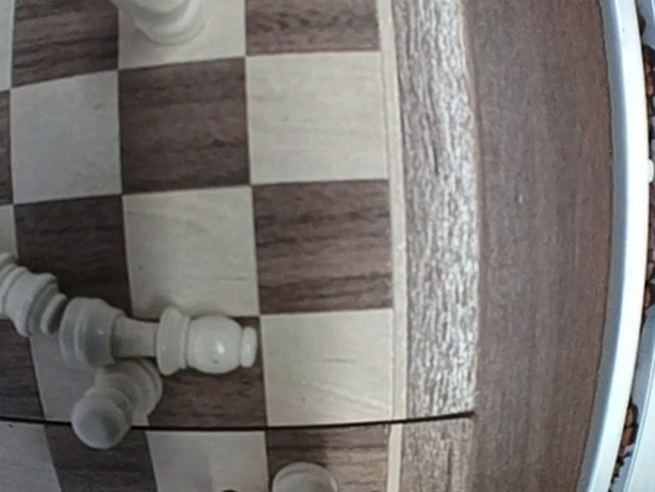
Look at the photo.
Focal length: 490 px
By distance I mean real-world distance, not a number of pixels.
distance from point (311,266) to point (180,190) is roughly 0.034m
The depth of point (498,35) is 0.131m.
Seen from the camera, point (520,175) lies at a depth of 0.136m.
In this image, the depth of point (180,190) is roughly 0.107m.
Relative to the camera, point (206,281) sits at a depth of 0.109m.
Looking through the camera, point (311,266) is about 0.110m away.
